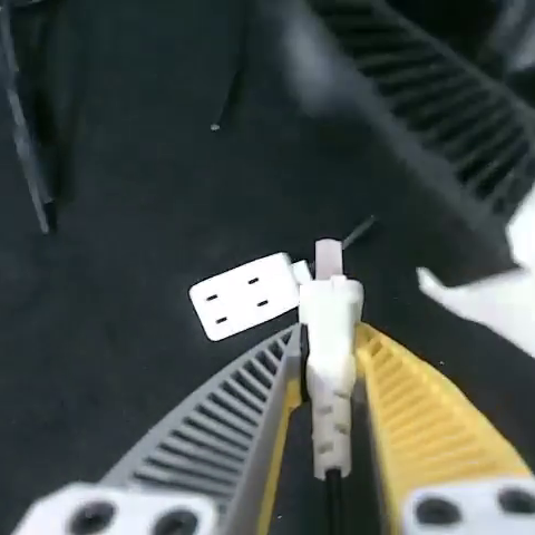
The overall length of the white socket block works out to 2 inches.
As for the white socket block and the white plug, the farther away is the white socket block.
